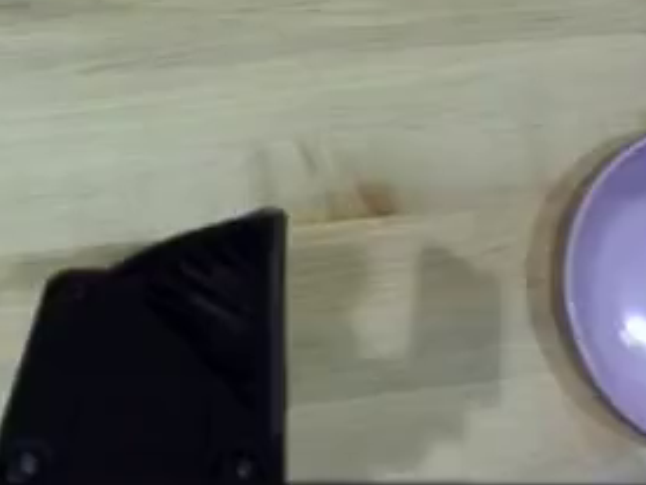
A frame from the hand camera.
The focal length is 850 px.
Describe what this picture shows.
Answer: A black gripper part at the lower left sits over a pale wooden surface, with a shiny purple round dish partly in view at the right edge.
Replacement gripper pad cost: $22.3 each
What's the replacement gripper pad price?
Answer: $22.3 each
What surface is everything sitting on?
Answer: It's a light-coloured wooden surface, like a tabletop.
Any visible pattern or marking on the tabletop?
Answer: Yes, it has streaky wood grain with a small brown knot-like mark near the middle.
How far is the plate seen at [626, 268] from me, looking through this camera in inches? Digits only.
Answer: 18.7
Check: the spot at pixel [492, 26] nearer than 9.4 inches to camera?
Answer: No
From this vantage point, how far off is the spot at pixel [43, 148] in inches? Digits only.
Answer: 17.0
